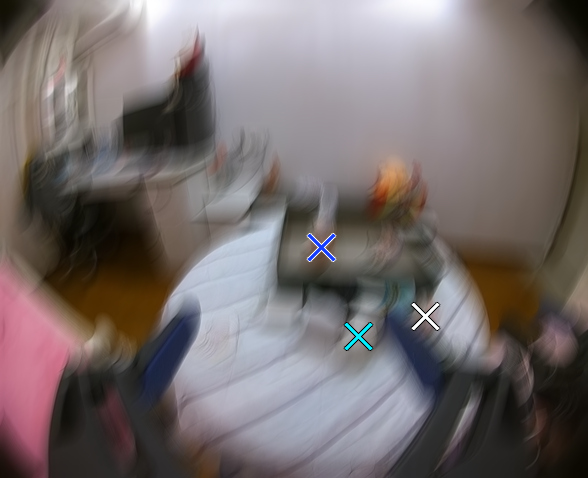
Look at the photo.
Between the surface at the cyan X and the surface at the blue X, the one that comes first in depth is the surface at the cyan X.
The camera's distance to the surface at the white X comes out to 0.26 metres.
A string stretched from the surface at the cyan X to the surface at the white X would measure 0.10 metres.
